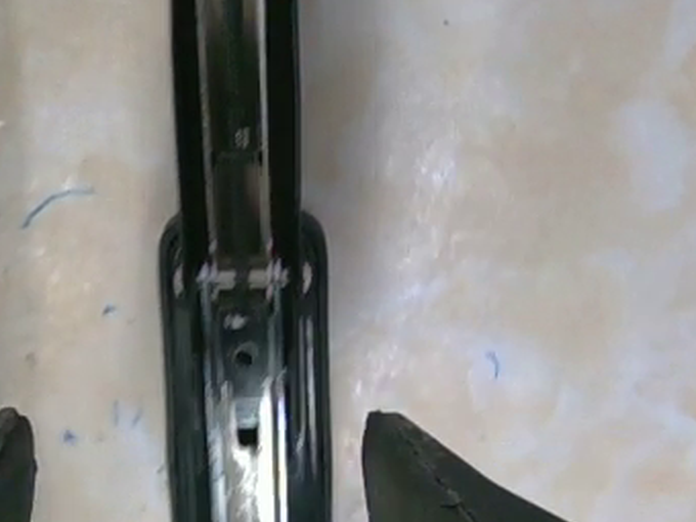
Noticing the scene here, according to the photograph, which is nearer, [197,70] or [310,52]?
[197,70]

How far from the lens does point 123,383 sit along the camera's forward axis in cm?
20.8

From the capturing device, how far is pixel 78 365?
205 mm

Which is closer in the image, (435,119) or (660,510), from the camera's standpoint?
(435,119)

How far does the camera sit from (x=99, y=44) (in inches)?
7.29

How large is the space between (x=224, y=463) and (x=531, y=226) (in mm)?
86

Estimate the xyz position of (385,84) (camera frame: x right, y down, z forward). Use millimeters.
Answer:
(7, -37, 193)

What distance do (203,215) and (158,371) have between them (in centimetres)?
5.4

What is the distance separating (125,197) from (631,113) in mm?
111

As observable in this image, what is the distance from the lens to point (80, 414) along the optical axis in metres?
0.209

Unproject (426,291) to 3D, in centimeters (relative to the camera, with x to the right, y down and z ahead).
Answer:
(1.7, 0.7, 20.7)

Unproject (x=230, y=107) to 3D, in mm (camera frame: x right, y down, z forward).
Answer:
(-22, -28, 165)

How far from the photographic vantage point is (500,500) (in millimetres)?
104

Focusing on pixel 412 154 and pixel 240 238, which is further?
pixel 412 154

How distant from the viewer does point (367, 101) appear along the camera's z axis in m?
0.194

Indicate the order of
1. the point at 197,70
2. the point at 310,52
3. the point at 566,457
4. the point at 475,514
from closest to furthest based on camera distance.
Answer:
1. the point at 475,514
2. the point at 197,70
3. the point at 310,52
4. the point at 566,457

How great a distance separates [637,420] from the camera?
0.222 meters

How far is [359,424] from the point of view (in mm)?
216

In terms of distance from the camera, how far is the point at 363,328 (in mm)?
209

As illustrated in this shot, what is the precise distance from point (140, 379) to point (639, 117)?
0.414 feet

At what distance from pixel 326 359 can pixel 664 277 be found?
0.258 feet

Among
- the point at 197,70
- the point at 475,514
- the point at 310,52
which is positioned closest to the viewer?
the point at 475,514

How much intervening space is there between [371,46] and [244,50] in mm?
37
